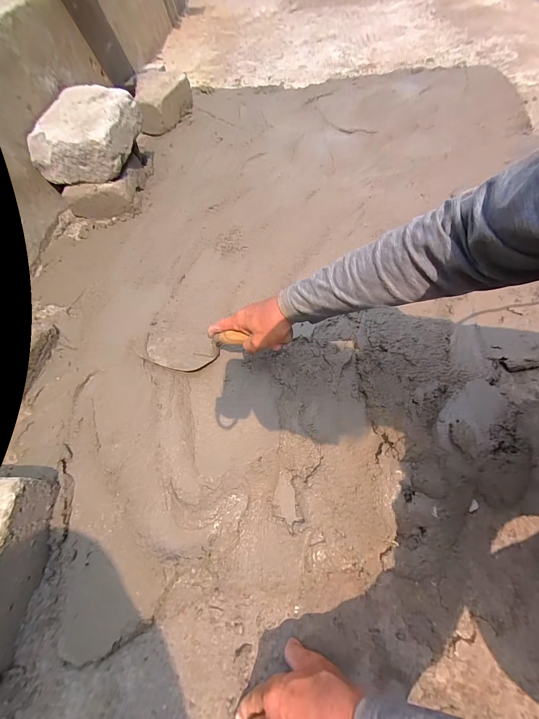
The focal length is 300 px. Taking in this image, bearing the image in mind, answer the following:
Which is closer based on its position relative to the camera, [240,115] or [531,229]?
[531,229]

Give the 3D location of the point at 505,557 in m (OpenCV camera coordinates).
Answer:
(0.308, 0.259, 0.398)

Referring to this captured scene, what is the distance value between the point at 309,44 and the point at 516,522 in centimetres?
209.6

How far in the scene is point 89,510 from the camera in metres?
0.43

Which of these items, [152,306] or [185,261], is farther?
[185,261]

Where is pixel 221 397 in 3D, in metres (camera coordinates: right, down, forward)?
(-0.081, 0.064, 0.512)

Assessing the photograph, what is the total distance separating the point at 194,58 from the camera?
62.62 inches

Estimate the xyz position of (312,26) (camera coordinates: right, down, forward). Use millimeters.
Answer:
(229, -1770, 1616)

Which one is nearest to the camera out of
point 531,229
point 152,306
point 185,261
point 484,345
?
point 531,229

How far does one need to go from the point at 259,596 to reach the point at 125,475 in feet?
0.81

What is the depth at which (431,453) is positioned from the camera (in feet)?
1.40

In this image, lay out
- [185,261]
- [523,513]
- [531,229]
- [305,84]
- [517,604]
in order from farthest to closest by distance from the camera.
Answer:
[305,84], [185,261], [523,513], [517,604], [531,229]

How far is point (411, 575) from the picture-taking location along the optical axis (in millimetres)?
394

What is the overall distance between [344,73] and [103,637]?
1.84 meters

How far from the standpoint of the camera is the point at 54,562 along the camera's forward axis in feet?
1.32

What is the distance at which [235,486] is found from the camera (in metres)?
0.43

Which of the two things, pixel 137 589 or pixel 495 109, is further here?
pixel 495 109

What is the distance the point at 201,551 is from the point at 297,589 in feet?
0.44

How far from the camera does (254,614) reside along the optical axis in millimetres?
383

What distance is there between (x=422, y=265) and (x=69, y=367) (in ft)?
1.92

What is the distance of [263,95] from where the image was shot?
117.4cm

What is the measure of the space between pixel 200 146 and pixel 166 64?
1011mm

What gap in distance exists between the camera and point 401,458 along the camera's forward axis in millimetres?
437
